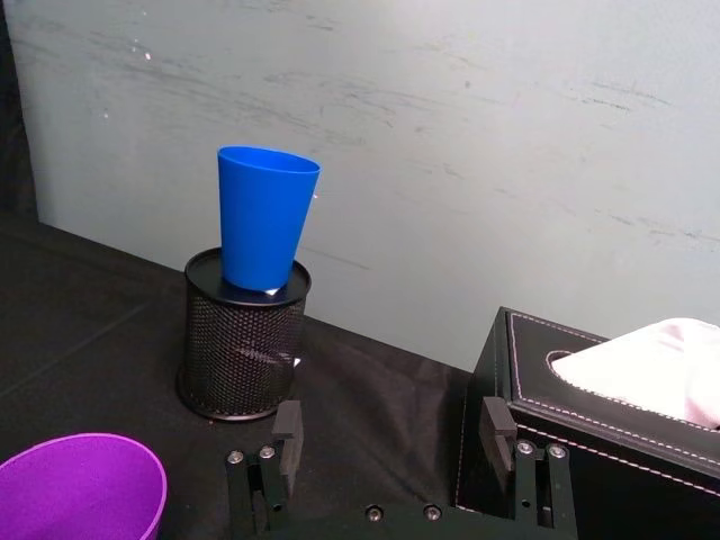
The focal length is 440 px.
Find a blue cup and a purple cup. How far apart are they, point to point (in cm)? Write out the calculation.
Blue cup: pixel (266, 185), depth ≈ 25.0 cm
Purple cup: pixel (81, 486), depth ≈ 19.0 cm
Difference in the image plane ≈ 15.7 cm
Depth difference = 25.0 - 19.0 = 6.0 cm
Straight-line distance = √(difference in the image plane² + depth difference²) = √(15.7² + 6.0²) = 16.8 cm
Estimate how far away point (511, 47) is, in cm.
55.0
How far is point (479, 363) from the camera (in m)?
0.36
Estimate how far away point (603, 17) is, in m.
0.51
